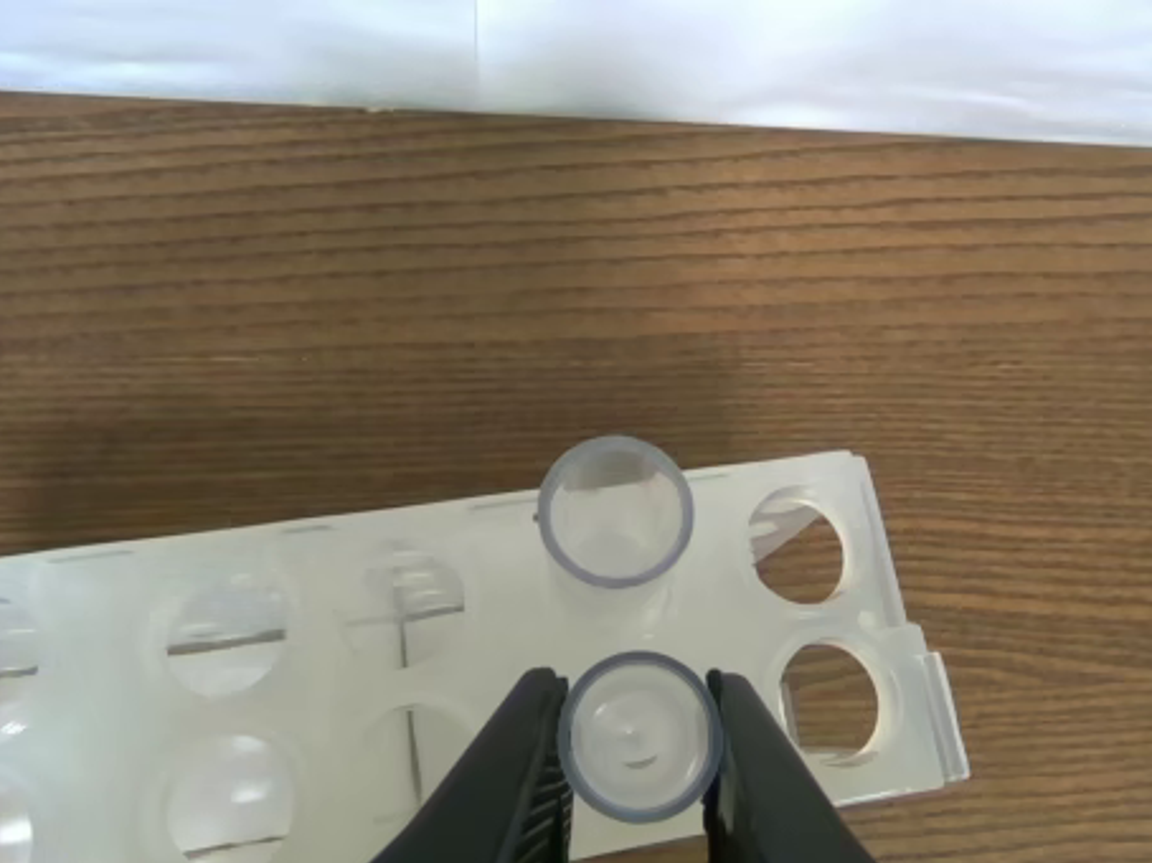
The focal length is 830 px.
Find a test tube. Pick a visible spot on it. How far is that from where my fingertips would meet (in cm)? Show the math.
Where the fingertips would meet: at (635, 720), depth ≈ 9.9 cm
Test tube: at (617, 498), depth ≈ 12.9 cm
Ahead = object depth - fingertip depth = 12.9 - 9.9 = 3.0 cm
Right of the fingertips ≈ -0.3 cm
Down from the fingertips ≈ -2.5 cm
Straight-line distance = √(ahead² + right² + down²) = √(3.0² + (-0.3)² + (-2.5)²) = 3.9 cm
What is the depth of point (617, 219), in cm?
25.6
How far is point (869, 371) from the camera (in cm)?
25.0
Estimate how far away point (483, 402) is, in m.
0.23
